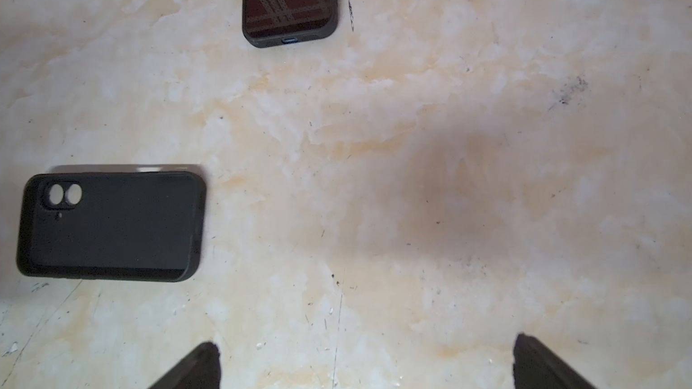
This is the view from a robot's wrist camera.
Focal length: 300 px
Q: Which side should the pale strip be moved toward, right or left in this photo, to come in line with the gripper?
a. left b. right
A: b
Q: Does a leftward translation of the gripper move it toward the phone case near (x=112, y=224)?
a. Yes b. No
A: a
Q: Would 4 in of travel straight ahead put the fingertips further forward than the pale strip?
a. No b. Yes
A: a
